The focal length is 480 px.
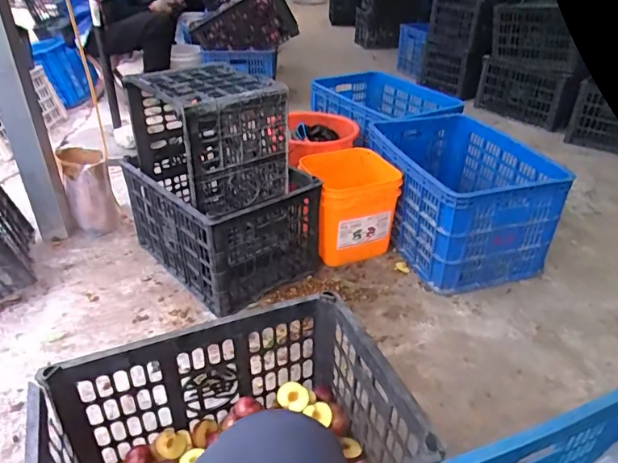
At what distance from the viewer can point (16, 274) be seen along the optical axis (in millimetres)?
1219

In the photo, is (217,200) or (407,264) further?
(407,264)

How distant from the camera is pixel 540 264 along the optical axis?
135.9 centimetres

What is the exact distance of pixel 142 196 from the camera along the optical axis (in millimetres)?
1339

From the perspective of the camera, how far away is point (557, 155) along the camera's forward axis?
215.3 centimetres

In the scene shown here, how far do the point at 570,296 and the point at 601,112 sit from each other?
49.42 inches

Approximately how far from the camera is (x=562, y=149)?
216.9 centimetres

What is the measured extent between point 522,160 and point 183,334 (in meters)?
1.099

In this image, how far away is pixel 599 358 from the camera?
111.1 centimetres

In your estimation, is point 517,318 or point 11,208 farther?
point 11,208

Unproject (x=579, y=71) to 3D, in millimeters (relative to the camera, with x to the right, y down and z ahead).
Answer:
(1208, -715, 2135)

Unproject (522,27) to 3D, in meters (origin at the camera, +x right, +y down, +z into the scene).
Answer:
(1.040, -0.996, 2.329)

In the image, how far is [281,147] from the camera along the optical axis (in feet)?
4.054

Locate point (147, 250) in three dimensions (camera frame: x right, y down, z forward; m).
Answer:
(-0.483, 0.057, 1.429)

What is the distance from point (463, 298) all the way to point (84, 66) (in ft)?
7.318

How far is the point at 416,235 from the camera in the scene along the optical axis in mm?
1335

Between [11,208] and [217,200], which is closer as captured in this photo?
[217,200]

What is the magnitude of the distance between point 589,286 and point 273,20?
1847 millimetres

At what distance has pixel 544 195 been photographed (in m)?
1.194

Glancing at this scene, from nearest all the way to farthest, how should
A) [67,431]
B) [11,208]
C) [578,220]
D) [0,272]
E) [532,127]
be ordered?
[67,431], [0,272], [11,208], [578,220], [532,127]

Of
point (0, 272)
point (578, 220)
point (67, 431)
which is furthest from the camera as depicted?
point (578, 220)

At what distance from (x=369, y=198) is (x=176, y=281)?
0.575m

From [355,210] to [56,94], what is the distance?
1.911m
